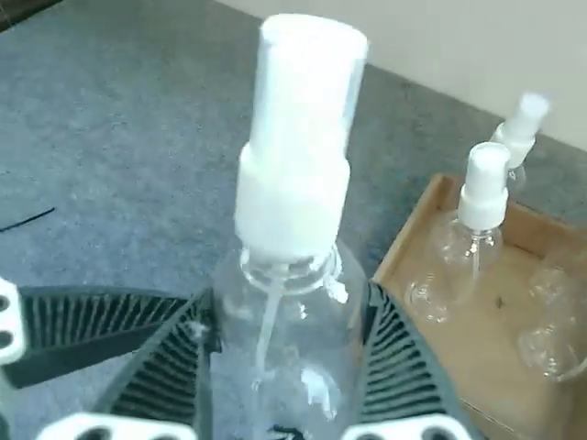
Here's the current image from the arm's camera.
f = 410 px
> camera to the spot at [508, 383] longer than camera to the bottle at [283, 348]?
Yes
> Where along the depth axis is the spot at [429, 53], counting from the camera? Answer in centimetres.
About 42.4cm.
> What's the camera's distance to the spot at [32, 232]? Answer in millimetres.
The depth is 349mm.
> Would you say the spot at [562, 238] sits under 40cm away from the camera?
Yes
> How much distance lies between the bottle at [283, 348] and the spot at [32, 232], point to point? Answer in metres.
I'd say 0.328m.
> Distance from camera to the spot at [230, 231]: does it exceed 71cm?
No
